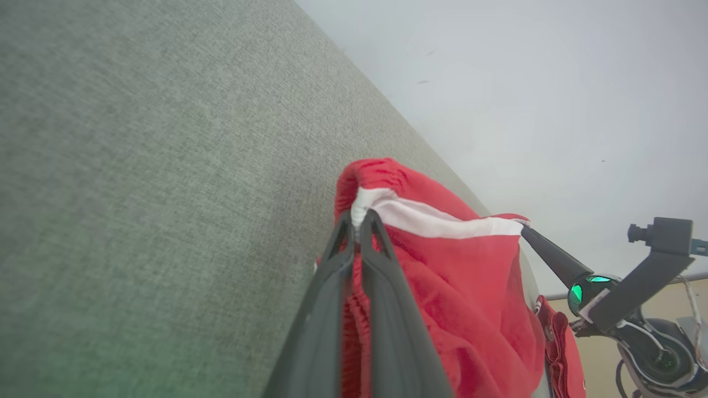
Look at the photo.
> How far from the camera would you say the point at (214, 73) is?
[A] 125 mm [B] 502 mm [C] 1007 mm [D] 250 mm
A
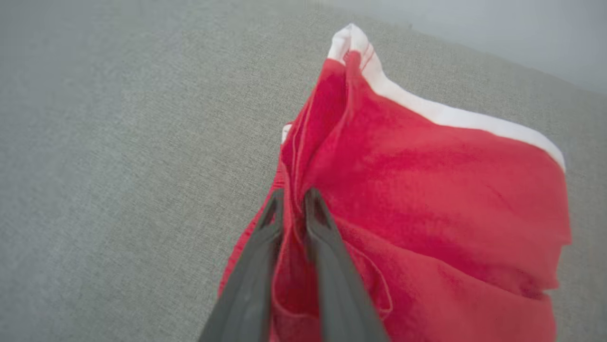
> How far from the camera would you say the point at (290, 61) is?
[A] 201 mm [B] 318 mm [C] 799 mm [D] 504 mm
A
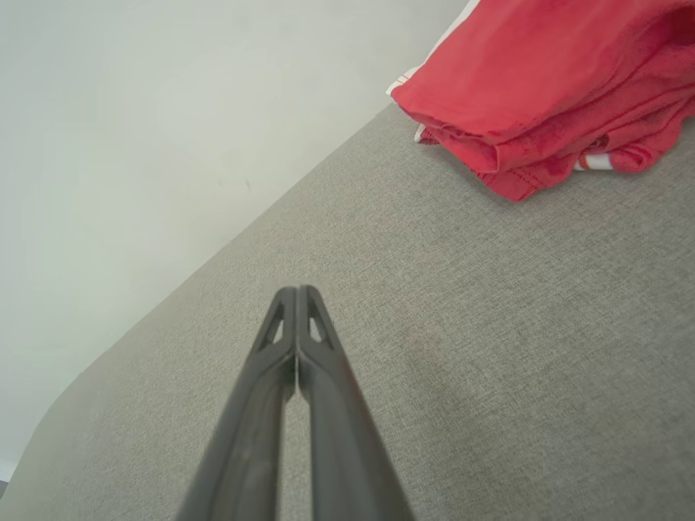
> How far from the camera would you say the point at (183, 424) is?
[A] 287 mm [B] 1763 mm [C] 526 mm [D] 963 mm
A
